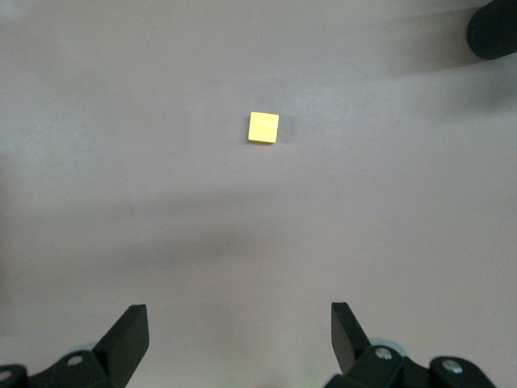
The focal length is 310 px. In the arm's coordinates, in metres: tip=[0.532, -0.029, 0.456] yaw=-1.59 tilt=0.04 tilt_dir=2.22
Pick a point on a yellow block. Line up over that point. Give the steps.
Yellow block: at (262, 123)
Spot straight below the gripper: (259, 193)
Offset right in the picture ~ 0.009 m
Offset up in the picture ~ 0.130 m
Picture right, in the arm's axes = (cos(yaw), sin(yaw)) = (cos(-1.59), sin(-1.59)) = (-0.019, -1.000)
Picture up, in the arm's axes = (-sin(yaw), cos(yaw)) = (1.000, -0.019)
Move = offset right * picture right + offset up * picture up = 0.009 * (-0.019, -1.000) + 0.130 * (1.000, -0.019) = (0.130, -0.011) m
New position = tip + move = (0.532, -0.029) + (0.130, -0.011) = (0.662, -0.040) m
Distance to move = sqrt(0.130**2 + (-0.011)**2) = 0.130 m
Lined up before moving (within 0.02 m)? 0.130 >= 0.02, so no
